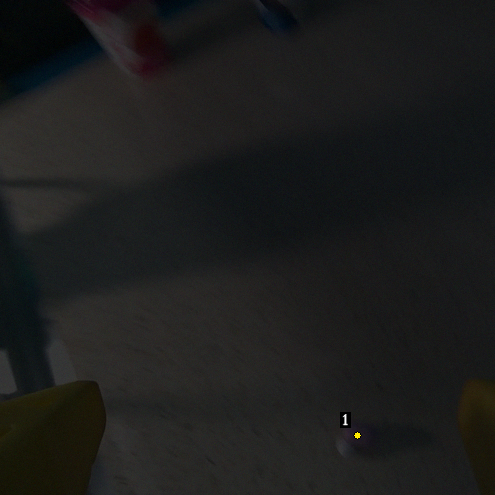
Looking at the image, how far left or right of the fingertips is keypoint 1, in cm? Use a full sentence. To line the gripper up with keypoint 1, it needs to move 5.2 cm to the right.
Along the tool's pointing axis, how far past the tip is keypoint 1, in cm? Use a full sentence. The axial distance from the jaws to keypoint 1 is 11.2 cm.
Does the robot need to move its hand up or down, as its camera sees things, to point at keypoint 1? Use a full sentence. In the wrist camera frame, the gripper points at keypoint 1 by going down.
